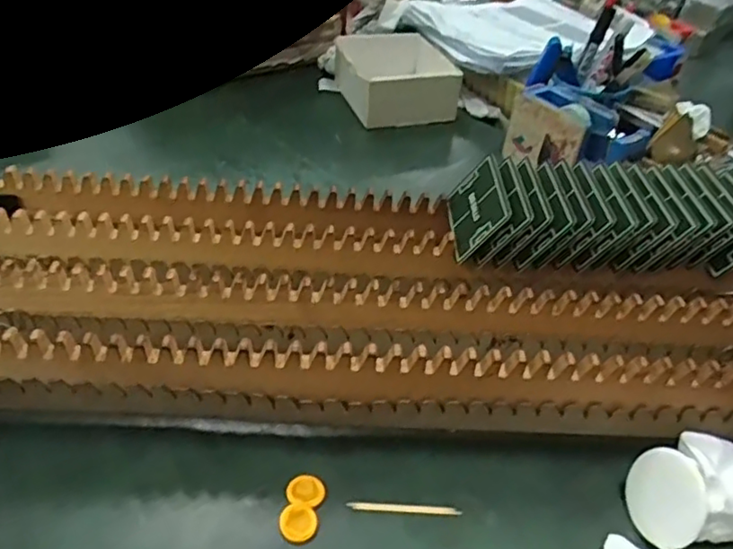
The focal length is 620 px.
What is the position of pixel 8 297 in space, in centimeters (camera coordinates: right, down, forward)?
(-22.3, 1.4, 38.6)

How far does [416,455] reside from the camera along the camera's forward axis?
1.251 ft

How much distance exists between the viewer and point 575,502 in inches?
14.53

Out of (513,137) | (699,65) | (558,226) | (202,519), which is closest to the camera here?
(202,519)

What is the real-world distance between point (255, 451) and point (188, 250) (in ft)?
0.483

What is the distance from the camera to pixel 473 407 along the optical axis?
369 millimetres

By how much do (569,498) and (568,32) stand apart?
713mm

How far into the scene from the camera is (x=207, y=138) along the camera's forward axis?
659mm

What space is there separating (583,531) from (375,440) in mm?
131

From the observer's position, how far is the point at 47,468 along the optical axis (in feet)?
1.161

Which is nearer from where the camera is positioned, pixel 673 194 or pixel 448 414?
pixel 448 414

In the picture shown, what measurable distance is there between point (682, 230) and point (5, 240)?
1.505 feet

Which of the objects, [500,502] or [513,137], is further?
[513,137]

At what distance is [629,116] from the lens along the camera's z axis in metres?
0.644

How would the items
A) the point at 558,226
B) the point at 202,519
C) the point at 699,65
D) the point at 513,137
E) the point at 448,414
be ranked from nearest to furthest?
the point at 202,519
the point at 448,414
the point at 558,226
the point at 513,137
the point at 699,65

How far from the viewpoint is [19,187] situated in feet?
1.504

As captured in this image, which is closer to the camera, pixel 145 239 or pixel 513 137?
pixel 145 239

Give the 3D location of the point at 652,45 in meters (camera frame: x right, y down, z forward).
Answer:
(0.410, -0.329, 0.887)

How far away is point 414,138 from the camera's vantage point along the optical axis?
2.316 feet

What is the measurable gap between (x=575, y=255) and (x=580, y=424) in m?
0.117

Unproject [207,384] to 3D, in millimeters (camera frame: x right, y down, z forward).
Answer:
(-91, 63, 353)

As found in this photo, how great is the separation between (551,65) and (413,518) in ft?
1.710

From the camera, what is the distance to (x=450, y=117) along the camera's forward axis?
2.366 ft
